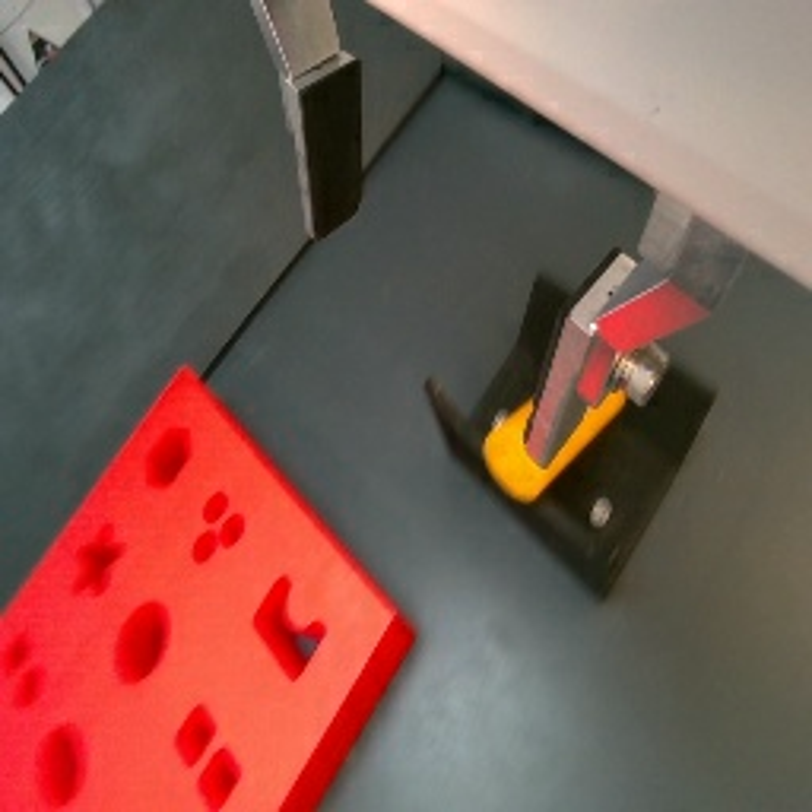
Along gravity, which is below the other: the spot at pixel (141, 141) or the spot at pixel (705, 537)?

the spot at pixel (705, 537)

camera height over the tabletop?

31.5 centimeters

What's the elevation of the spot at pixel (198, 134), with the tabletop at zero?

9.0 centimeters

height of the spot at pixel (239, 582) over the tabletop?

5.0 centimeters

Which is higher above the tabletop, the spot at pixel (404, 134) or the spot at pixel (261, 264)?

the spot at pixel (261, 264)

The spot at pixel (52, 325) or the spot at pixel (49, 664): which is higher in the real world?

the spot at pixel (52, 325)

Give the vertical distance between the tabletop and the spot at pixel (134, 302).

6.0 centimeters

